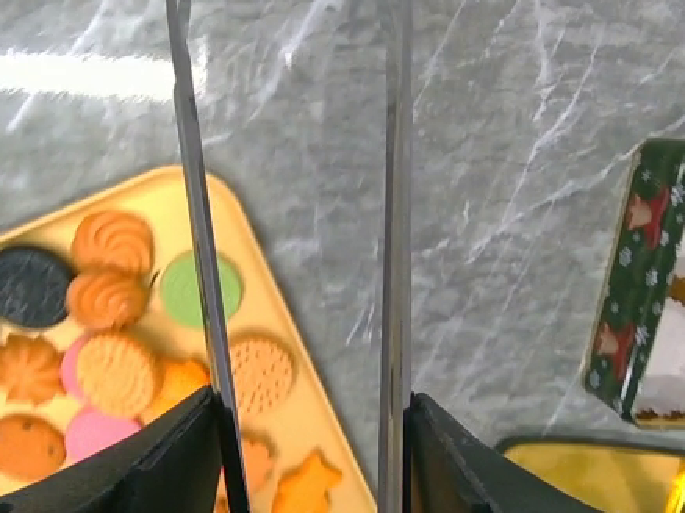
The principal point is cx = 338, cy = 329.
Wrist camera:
Q: What are the camera-frame x, y, z coordinates of the cookies, in inches? The axes are x forward, y left, z up.
A: (12.8, 4.7, -0.9)
